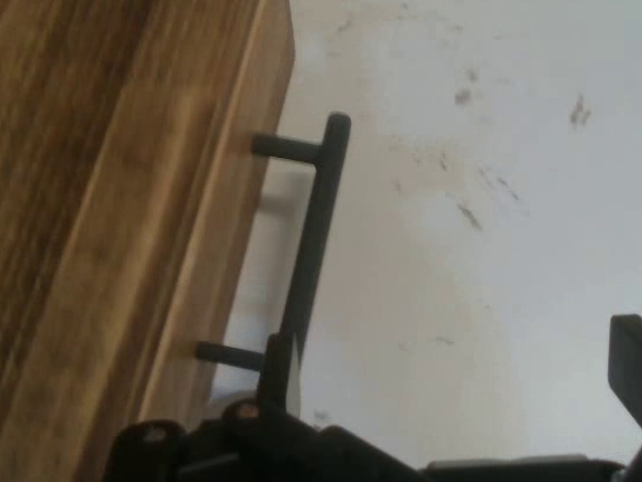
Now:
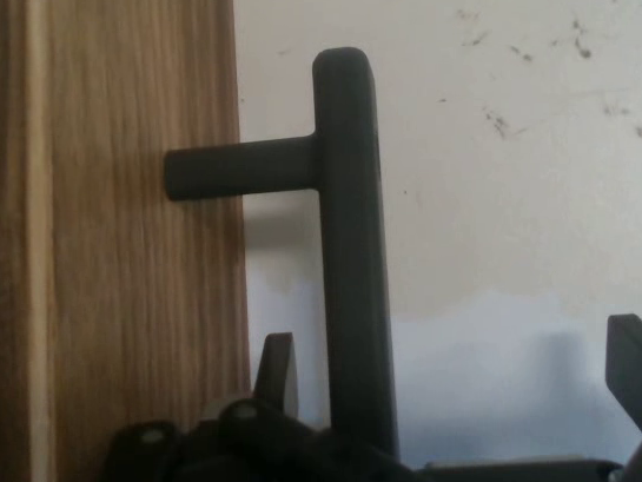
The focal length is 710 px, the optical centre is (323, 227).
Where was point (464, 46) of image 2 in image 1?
[392, 148]
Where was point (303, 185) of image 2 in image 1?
[311, 162]
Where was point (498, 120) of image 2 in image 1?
[398, 184]
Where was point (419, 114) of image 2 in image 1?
[363, 171]
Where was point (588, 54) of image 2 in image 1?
[445, 168]
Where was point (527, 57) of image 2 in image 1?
[418, 161]
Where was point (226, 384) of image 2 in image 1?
[237, 256]
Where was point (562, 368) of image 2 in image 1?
[397, 300]
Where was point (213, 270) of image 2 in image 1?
[250, 201]
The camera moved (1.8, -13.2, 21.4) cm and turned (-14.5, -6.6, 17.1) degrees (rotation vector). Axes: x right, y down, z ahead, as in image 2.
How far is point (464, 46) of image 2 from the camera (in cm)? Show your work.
Match in image 1: (392, 148)
Lens distortion: small
Without the rotation = (392, 148) rotated by (14.5, 6.6, -17.1) degrees = (426, -75)
Disparity in y = -75 - 46 = -121 px
Pixels from centre = -75 - 227 = -302 px
Depth = (focal length * move down - pixels from centre * move ahead) / disparity = (710 * (-13.2) - (-302) * 21.4) / (-121) = (-9372 - (-6462.8)) / (-121) = -2909.2 / (-121) = 24.0 cm
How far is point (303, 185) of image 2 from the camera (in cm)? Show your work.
Match in image 1: (311, 162)
Lens distortion: small
Without the rotation = (311, 162) rotated by (14.5, 6.6, -17.1) degrees = (346, -31)
Disparity in y = -31 - 185 = -216 px
Pixels from centre = -31 - 227 = -258 px
Depth = (focal length * move down - pixels from centre * move ahead) / disparity = (710 * (-13.2) - (-258) * 21.4) / (-216) = (-9372 - (-5521.2)) / (-216) = -3850.8 / (-216) = 17.8 cm
